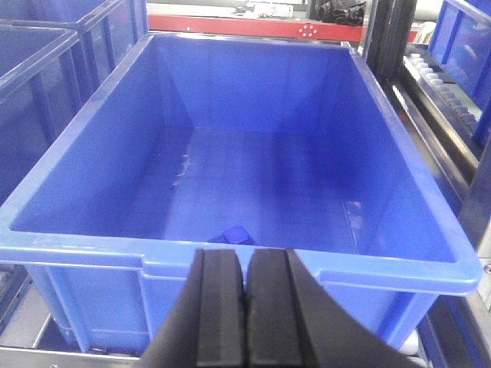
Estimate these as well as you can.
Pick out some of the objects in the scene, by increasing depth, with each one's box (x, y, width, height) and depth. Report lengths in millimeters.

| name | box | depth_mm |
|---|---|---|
| blue plastic bin | [0, 25, 81, 179] | 533 |
| blue plastic bin | [0, 34, 481, 317] | 675 |
| blue plastic bin | [0, 0, 148, 102] | 765 |
| blue plastic bin | [429, 0, 62, 146] | 960 |

